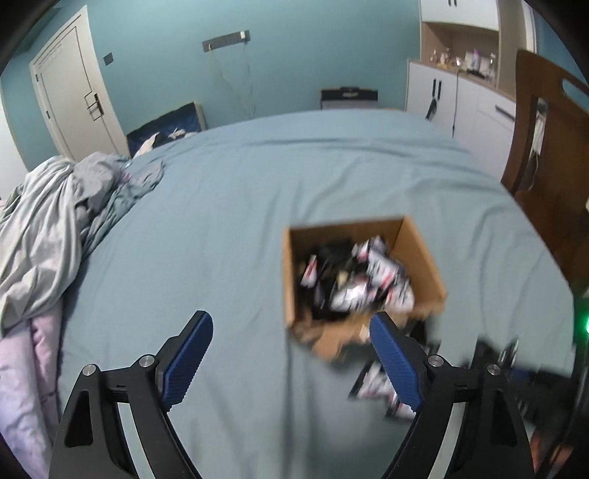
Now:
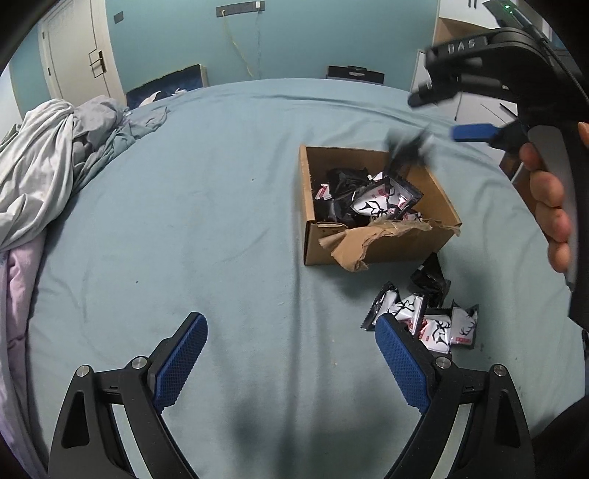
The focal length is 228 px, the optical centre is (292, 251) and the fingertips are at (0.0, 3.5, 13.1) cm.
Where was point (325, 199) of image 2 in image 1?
[310, 287]
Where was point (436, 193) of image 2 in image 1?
[421, 261]
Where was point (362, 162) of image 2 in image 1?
[347, 232]
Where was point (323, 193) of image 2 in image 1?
[309, 274]
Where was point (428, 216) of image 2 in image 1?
[415, 283]
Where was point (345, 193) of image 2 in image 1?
[329, 277]
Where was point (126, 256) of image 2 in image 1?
[139, 330]
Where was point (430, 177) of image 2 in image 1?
[416, 242]
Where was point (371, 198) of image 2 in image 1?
[351, 286]
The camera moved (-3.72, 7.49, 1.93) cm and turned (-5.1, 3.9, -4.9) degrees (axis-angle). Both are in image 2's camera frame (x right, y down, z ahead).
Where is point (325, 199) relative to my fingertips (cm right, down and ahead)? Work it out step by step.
Same point in image 1: (310, 287)
Lens distortion: small
Without the rotation = (310, 287) rotated by (5.1, -3.9, 4.9) degrees = (292, 267)
Parallax in y = 267 - 199 = 68 px
Pixels from centre = 267 - 251 = 16 px
Depth = (focal length · move down - pixels from centre · move ahead) / parallax = (228 · 7.49 - 16 · 1.93) / 68 = (1707.72 - 30.88) / 68 = 1676.84 / 68 = 24.7 cm
Right of the camera ≈ 3.8 cm
Down from the camera ≈ -5.8 cm
From the fingertips = (right, down, depth) - fingertips = (3.8, -5.8, 24.7) - (0.0, 3.5, 13.1) = (3.8, -9.3, 11.6) cm
If I closed now, would that point be between the fingertips? no
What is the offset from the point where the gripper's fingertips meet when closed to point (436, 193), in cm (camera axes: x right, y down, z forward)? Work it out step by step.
Same point in image 1: (421, 261)
Lens distortion: too large to triangulate
Depth ≈ 23.3 cm
Right of the camera ≈ 17.7 cm
Down from the camera ≈ -7.1 cm
From the fingertips = (right, down, depth) - fingertips = (17.7, -7.1, 23.3) - (0.0, 3.5, 13.1) = (17.7, -10.6, 10.2) cm
If I closed now, would that point be between the fingertips? no
